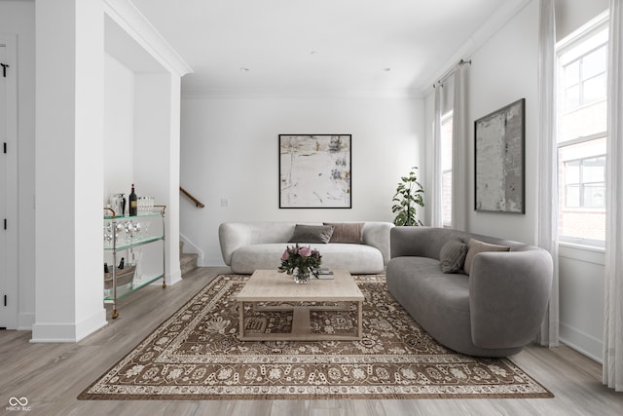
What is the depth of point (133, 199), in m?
3.963
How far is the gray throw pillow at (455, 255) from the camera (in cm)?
330.6
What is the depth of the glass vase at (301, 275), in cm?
304.7
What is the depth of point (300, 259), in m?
3.074
